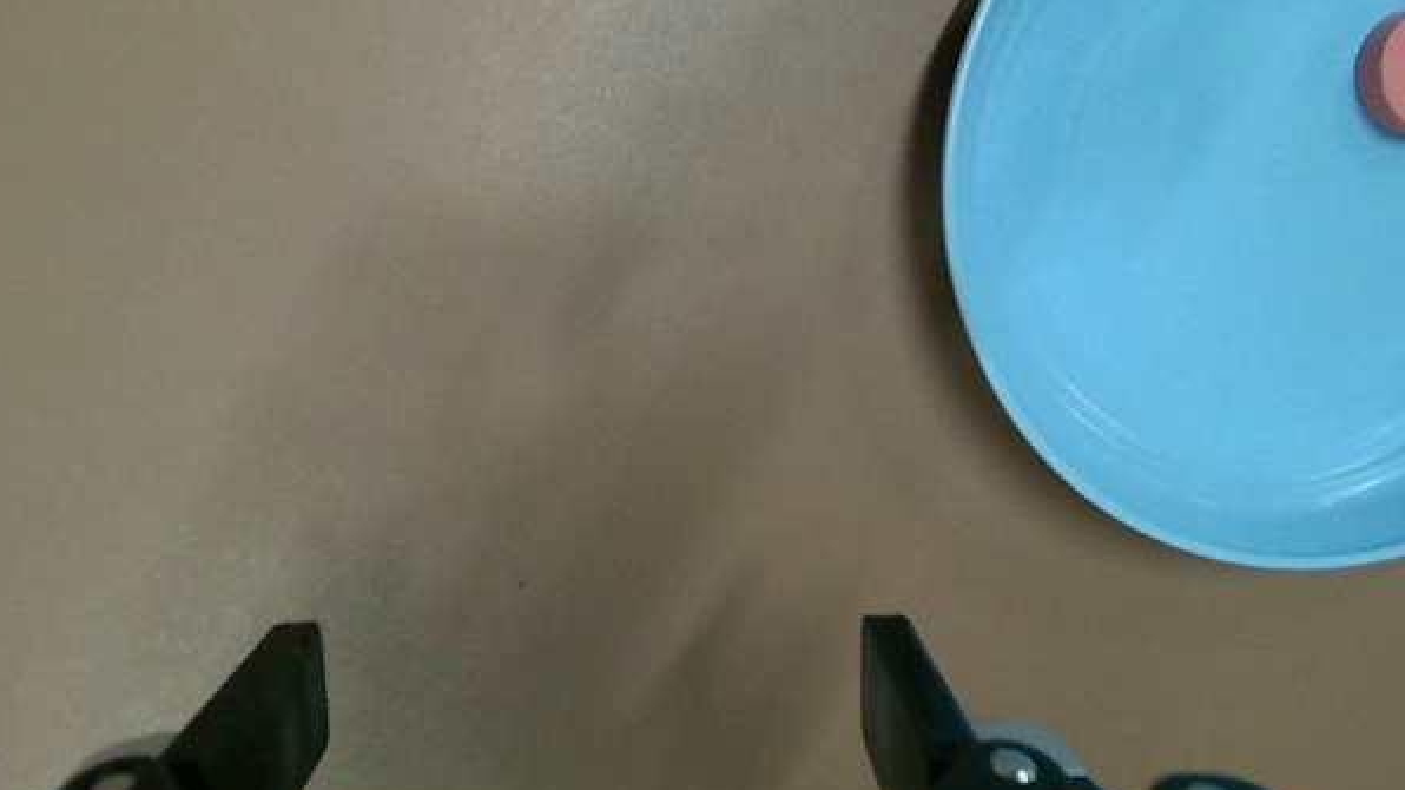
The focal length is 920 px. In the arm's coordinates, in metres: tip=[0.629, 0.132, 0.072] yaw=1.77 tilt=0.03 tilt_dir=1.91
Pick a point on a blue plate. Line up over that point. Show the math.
Blue plate: pixel (1177, 189)
Going straight down, the gripper lands at: (602, 495)
Error right in the picture ≈ 0.150 m
Error up in the picture ≈ 0.078 m
Picture right, in the arm's axes = (cos(yaw), sin(yaw)) = (cos(1.77), sin(1.77)) = (-0.198, 0.980)
Picture up, in the arm's axes = (-sin(yaw), cos(yaw)) = (-0.980, -0.198)
Move = error right × picture right + error up × picture up = 0.150 × (-0.198, 0.980) + 0.078 × (-0.980, -0.198) = (-0.106, 0.132) m
Goal = tip + move = (0.629, 0.132) + (-0.106, 0.132) = (0.523, 0.264) m
Distance to move = √((-0.106)² + 0.132²) = 0.169 m
Already lined up (within 0.02 m)? 0.169 ≥ 0.02, so no
